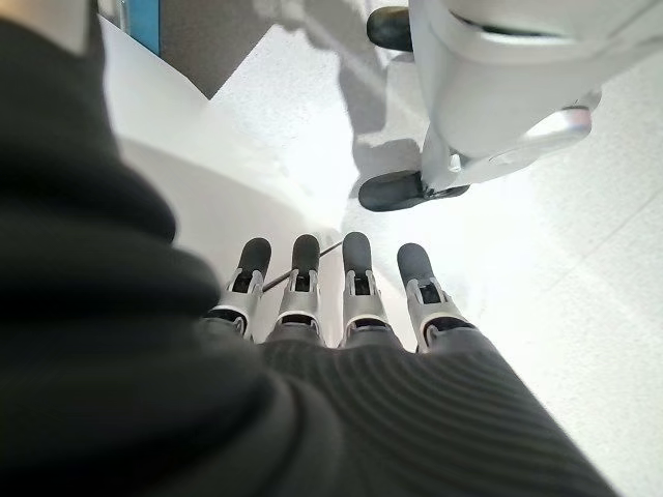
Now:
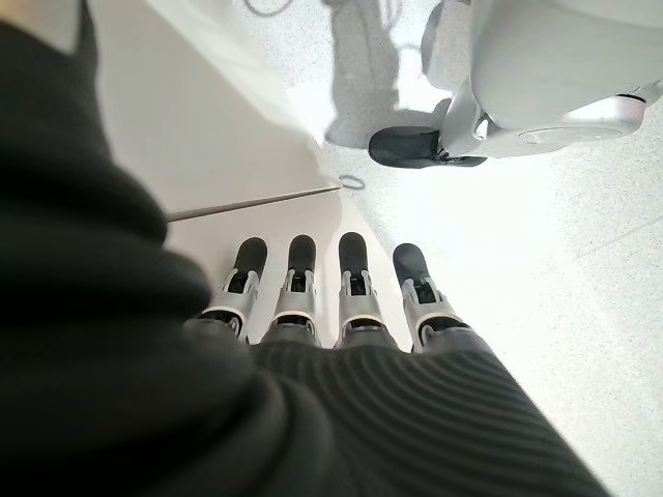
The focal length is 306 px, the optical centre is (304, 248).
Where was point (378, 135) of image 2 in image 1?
[364, 186]
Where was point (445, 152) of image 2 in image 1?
[431, 188]
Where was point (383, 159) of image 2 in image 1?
[376, 206]
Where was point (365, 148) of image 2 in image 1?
[356, 200]
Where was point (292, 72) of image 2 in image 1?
[275, 148]
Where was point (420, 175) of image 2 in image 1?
[412, 213]
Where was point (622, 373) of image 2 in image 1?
out of view
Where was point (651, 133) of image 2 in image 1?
[609, 131]
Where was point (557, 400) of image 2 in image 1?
[613, 407]
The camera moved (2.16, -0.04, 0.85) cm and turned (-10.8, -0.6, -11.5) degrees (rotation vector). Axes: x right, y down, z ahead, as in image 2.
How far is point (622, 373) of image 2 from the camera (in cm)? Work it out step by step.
Same point in image 1: out of view, so can't triangulate
Depth ~ 47.4 cm
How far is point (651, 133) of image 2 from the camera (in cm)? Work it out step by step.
Same point in image 1: (609, 131)
Lens distortion: too large to triangulate
Depth ~ 42.1 cm
